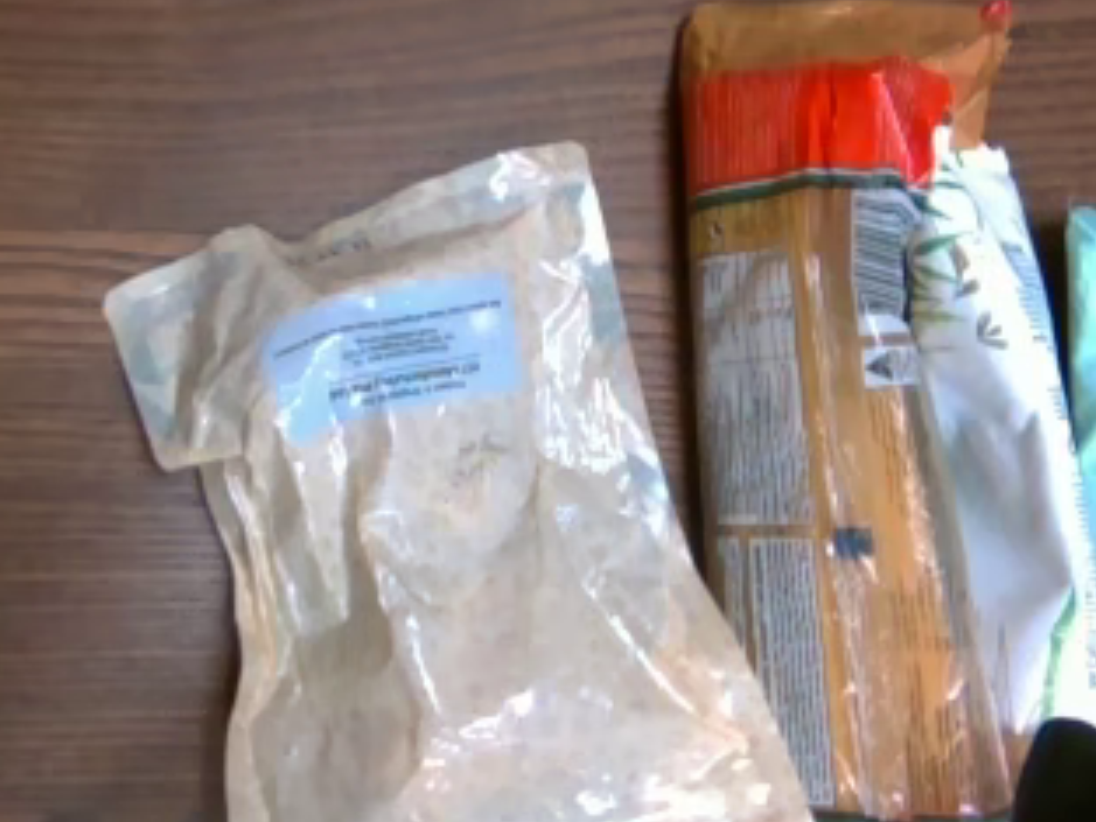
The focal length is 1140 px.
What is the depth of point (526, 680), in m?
0.303
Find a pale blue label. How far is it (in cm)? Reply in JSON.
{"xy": [407, 344], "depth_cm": 31.2}
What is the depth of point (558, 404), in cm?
33.5
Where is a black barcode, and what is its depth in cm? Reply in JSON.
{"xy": [884, 208], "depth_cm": 31.3}
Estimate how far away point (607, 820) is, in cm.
30.5
